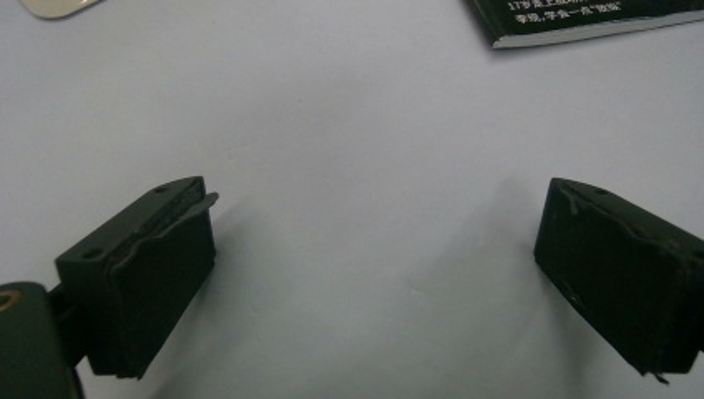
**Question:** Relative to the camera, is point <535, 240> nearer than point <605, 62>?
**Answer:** yep

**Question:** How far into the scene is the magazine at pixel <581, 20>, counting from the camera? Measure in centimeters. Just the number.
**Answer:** 13

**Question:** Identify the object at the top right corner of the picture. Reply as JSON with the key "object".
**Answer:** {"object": "book"}

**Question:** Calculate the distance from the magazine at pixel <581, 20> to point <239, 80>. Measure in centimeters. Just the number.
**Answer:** 12

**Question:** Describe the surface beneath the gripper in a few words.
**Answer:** A plain, light grey-white surface

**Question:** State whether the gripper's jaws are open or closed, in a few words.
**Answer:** Open, with a gap between

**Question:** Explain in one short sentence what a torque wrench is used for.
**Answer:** A torque wrench is used to tighten bolts or nuts to a specific torque.

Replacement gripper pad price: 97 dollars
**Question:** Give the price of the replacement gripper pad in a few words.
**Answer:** 97 dollars

